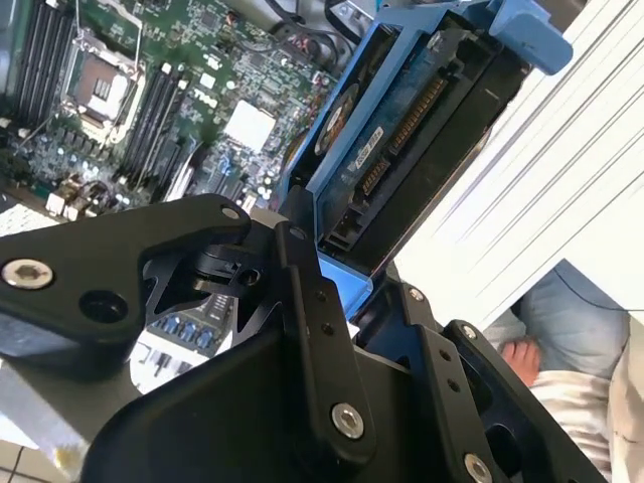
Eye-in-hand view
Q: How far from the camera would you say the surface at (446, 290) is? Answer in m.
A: It's 0.582 metres away.
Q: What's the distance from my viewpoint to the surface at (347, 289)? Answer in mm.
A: Estimated at 125 millimetres.
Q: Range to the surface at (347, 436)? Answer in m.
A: About 0.061 metres.
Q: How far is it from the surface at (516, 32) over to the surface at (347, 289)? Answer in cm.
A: Around 8.2 centimetres, point to point.
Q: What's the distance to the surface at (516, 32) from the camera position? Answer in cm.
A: 9.6 centimetres from the camera.
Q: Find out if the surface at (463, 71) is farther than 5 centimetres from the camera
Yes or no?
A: Yes.
